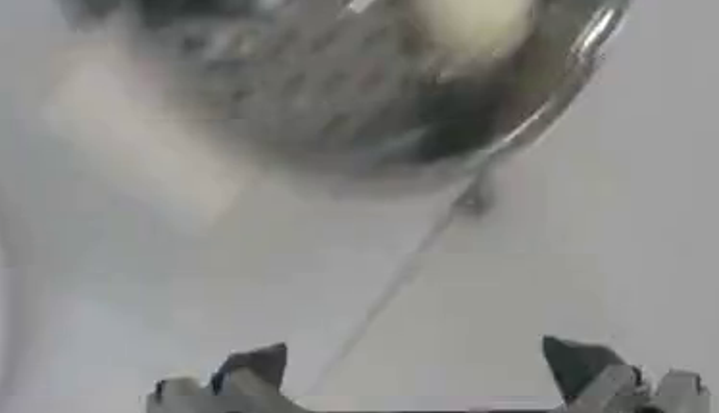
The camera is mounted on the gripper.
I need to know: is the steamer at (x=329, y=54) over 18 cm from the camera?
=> yep
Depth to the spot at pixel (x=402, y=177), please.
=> 29.1 cm
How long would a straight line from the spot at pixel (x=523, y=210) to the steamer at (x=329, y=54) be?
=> 31.7 cm
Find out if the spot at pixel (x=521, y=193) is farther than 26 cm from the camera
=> yep
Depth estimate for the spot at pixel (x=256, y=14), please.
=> 31.4 cm
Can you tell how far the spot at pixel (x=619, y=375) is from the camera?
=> 14.7 cm
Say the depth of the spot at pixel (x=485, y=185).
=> 57.5 cm
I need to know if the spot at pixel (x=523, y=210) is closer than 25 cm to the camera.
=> nope
